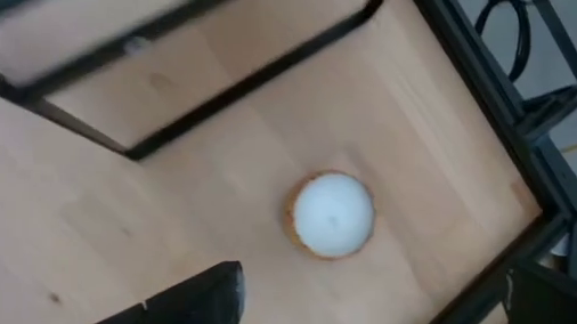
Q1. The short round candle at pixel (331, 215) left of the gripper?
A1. yes

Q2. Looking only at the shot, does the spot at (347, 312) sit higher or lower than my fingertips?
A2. lower

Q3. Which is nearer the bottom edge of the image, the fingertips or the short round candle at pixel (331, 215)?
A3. the fingertips

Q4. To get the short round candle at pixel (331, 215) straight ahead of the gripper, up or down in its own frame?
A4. down

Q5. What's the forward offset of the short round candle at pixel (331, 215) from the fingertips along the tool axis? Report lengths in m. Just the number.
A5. 0.131

